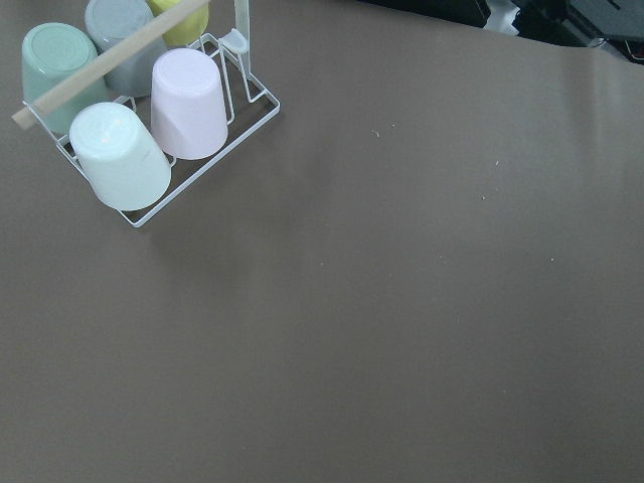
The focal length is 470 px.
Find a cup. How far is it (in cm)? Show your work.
Pixel: (126, 168)
Edge pixels: (93, 105), (147, 206)
Size in the image = sqrt((147 - 93)^2 + (206 - 105)^2) = 115 px
Physical size: about 10.3 cm
Depth = focal length * physical size / size in the image = 470 * 10.3 / 115 = 42.1 cm
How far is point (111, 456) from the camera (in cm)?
47.6
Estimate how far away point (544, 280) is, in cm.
59.3
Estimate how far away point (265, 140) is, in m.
0.58
